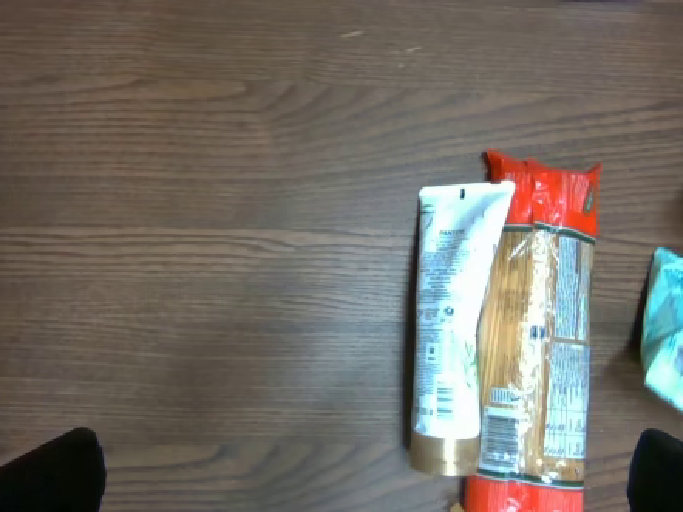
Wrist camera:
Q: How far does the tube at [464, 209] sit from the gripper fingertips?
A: approximately 30.1 centimetres
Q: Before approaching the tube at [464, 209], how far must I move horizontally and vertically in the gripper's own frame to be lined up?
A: 7.8 centimetres to the right / 4.5 centimetres down
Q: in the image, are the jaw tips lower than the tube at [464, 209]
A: yes
